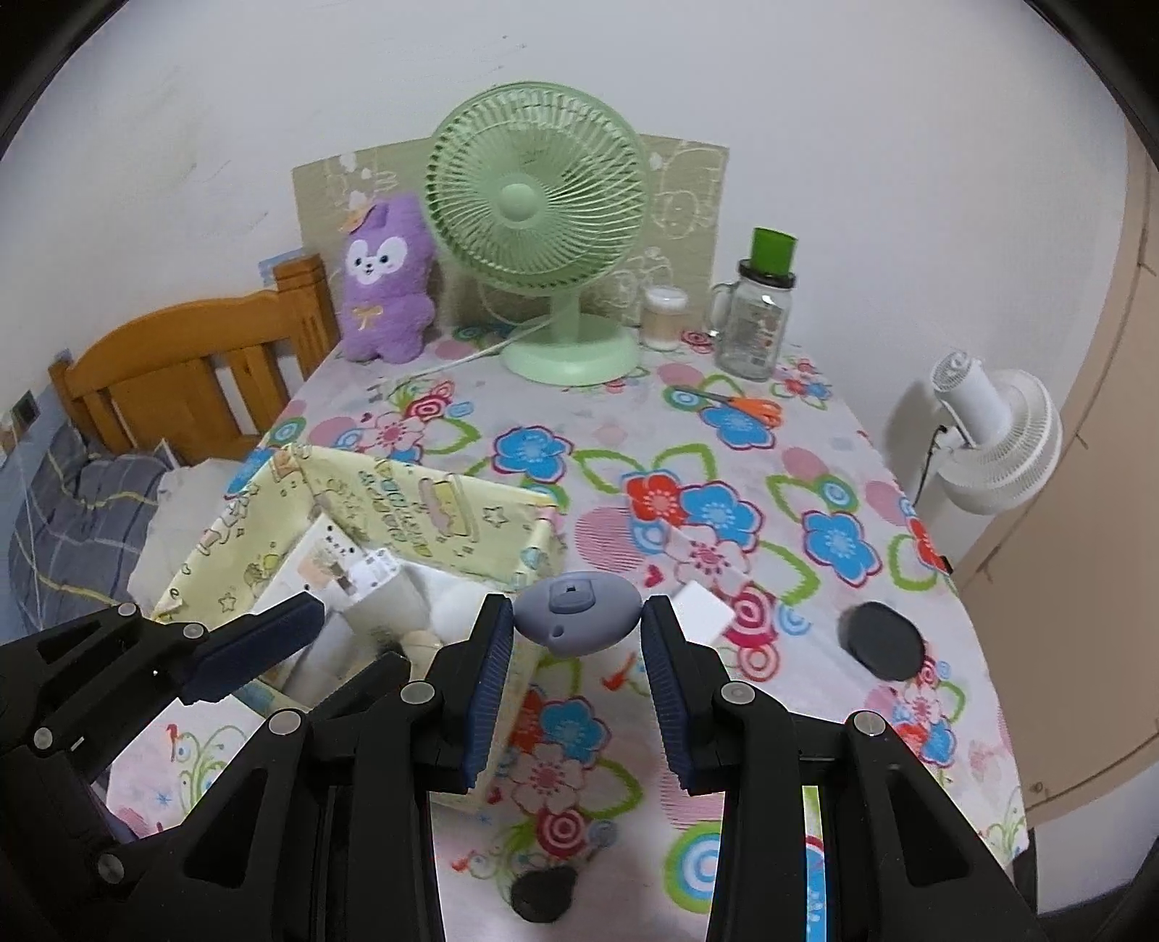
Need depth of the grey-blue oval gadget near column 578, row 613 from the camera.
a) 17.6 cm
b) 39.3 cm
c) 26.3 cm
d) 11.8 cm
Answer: d
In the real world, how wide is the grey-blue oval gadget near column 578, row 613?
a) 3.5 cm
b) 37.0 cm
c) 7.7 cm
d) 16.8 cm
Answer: a
